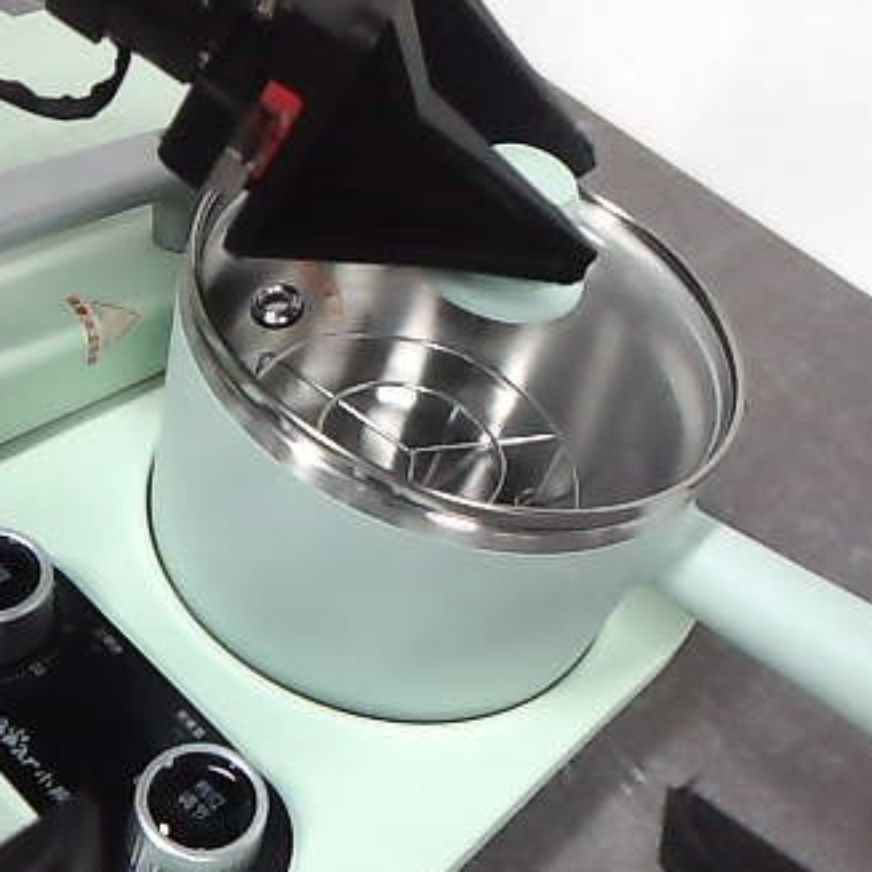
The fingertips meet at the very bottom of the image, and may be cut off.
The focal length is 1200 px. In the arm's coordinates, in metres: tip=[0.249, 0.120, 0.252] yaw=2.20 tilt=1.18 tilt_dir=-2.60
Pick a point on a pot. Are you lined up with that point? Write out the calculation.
Pot: at (361, 524)
Where the gripper would land if lowered straight down: below the picture
Offset right in the picture ~ 0.015 m
Offset up in the picture ~ 0.141 m
Picture right, in the arm's axes = (cos(yaw), sin(yaw)) = (cos(2.20), sin(2.20)) = (-0.589, 0.808)
Picture up, in the arm's axes = (-sin(yaw), cos(yaw)) = (-0.808, -0.589)
Move = offset right * picture right + offset up * picture up = 0.015 * (-0.589, 0.808) + 0.141 * (-0.808, -0.589) = (-0.123, -0.071) m
Target = tip + move = (0.249, 0.120) + (-0.123, -0.071) = (0.126, 0.049) m
Distance to move = sqrt((-0.123)**2 + (-0.071)**2) = 0.142 m
Lined up (within 0.02 m)? 0.142 >= 0.02, so no
